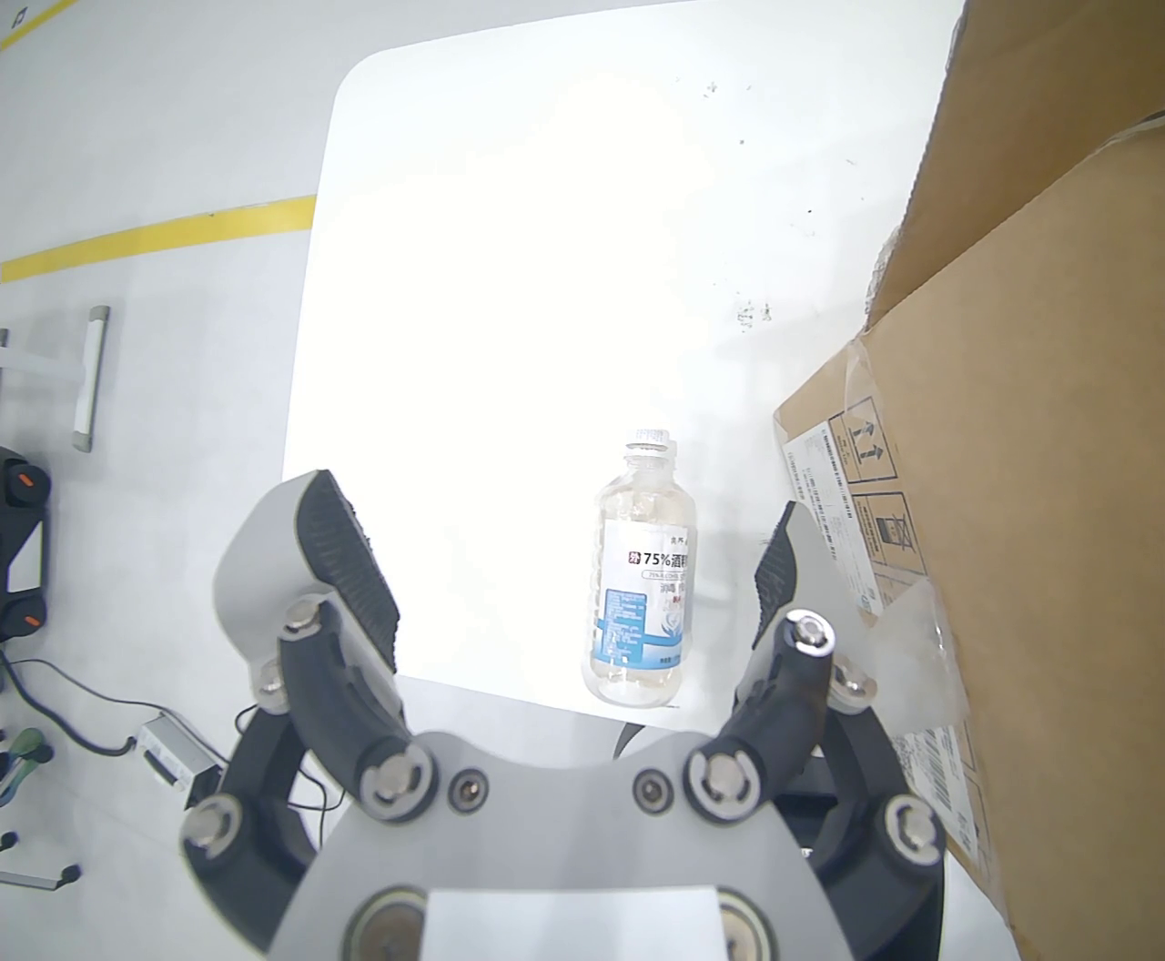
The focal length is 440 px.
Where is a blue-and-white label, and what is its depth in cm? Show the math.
Location: (644, 559)
Edge pixels: (635, 668), (648, 523)
Size in pixels = sqrt((648 - 635)^2 + (668 - 523)^2) = 146 px
True size ≈ 8.9 cm
Distance from the camera = focal length * true size / size in pixels = 440 * 8.9 / 146 = 26.8 cm
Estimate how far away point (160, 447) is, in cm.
122.2
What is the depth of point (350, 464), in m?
0.39
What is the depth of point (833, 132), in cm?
31.2
